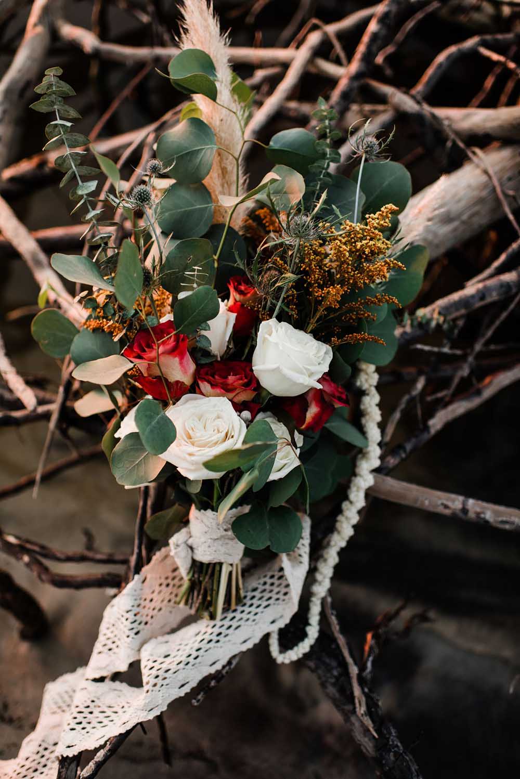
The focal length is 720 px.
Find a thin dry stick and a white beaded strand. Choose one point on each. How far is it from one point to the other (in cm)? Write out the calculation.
Thin dry stick: at (349, 664), depth ≈ 73.5 cm
White beaded strand: at (344, 516), depth ≈ 72.4 cm
Difference across the image ≈ 15.3 cm
Depth difference = 73.5 - 72.4 = 1.1 cm
Total distance = √(difference across the image² + depth difference²) = √(15.3² + 1.1²) = 15.3 cm
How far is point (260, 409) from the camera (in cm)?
58.8
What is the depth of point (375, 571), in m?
0.986
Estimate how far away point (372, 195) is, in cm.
64.5
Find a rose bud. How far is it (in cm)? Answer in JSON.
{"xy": [167, 353], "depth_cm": 53.7}
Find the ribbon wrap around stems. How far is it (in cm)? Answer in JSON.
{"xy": [207, 539], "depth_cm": 63.4}
